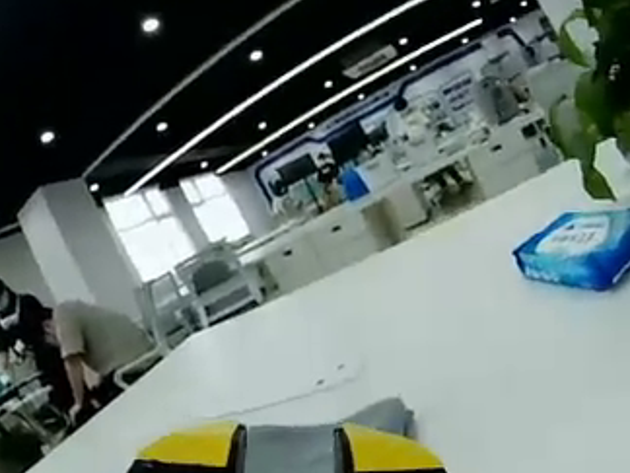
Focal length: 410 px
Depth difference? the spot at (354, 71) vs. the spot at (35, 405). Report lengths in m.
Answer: 3.04
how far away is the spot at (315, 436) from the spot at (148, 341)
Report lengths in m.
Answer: 1.84
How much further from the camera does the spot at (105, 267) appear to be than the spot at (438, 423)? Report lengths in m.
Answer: 3.28
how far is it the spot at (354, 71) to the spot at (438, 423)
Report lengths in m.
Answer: 4.91
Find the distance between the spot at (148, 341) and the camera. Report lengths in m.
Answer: 1.96
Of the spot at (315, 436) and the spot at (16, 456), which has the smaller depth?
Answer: spot at (315, 436)
